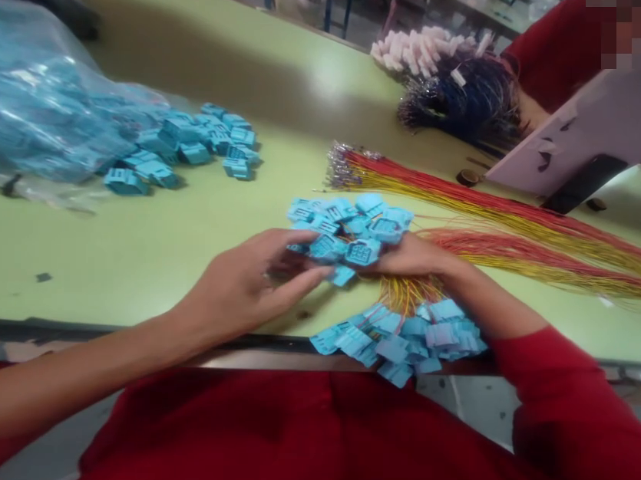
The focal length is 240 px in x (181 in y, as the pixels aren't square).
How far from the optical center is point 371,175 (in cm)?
40.4

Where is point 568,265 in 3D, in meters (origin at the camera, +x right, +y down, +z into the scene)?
(0.471, 0.063, 0.352)

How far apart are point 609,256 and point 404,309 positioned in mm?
532

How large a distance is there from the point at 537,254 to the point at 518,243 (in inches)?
1.91

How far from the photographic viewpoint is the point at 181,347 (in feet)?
0.658

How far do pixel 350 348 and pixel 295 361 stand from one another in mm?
83

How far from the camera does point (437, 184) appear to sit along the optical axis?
16.23 inches

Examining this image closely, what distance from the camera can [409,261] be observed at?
0.237m

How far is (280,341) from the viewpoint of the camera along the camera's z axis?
278mm

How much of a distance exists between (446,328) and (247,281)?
186mm

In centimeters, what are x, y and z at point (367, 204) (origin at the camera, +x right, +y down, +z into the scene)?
(4.9, -5.1, 25.9)

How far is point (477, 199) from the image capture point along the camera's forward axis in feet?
1.329

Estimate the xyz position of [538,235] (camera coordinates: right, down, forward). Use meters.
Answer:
(0.425, -0.015, 0.382)

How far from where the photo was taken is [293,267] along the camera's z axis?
0.894 ft

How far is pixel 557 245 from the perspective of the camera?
1.228ft

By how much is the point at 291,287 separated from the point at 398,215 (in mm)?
133

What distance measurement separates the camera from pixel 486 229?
0.375 metres

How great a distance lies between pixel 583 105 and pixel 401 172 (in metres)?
0.292
